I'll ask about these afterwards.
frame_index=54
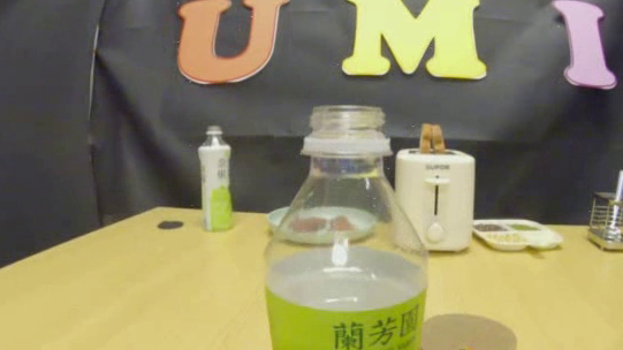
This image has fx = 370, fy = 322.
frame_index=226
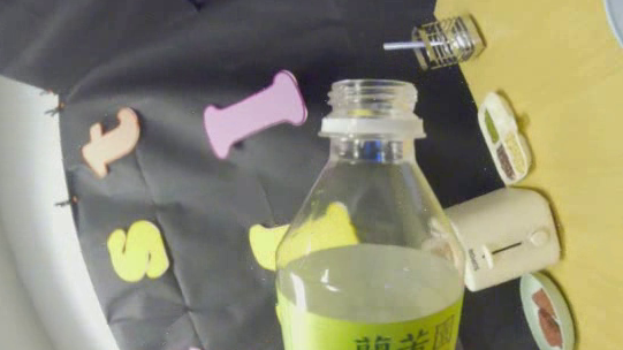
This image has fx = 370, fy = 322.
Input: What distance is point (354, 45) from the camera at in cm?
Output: 82.5cm
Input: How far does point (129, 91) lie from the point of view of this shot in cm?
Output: 102.0cm
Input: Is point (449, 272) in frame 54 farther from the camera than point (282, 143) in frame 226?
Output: no
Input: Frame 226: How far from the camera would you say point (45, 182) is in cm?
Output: 122.2cm
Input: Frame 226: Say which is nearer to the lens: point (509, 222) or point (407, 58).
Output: point (509, 222)
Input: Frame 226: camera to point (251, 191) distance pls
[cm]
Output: 92.5cm
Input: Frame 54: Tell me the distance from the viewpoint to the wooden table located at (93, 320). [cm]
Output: 29.6cm
